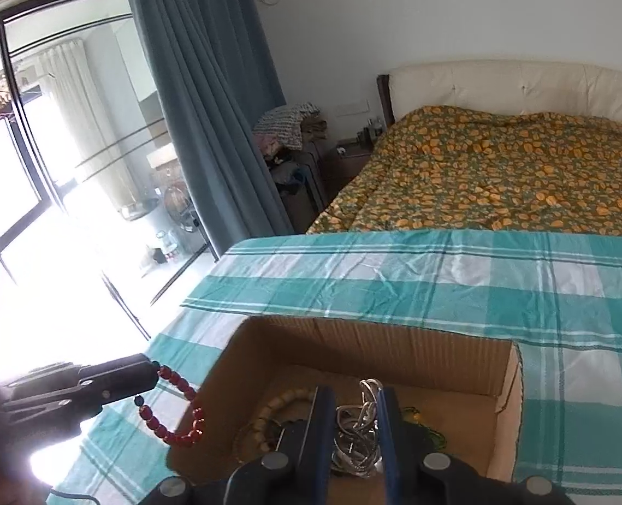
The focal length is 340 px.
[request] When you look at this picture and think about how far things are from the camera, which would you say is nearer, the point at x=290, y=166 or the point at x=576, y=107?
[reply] point at x=576, y=107
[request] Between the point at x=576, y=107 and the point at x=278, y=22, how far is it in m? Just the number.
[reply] 2.11
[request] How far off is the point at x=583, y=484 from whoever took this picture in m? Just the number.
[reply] 0.16
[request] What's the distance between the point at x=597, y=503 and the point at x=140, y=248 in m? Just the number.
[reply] 3.32
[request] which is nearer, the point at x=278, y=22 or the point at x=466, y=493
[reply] point at x=466, y=493
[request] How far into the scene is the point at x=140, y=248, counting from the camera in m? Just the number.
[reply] 2.88
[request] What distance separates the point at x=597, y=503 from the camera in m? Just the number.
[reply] 0.14
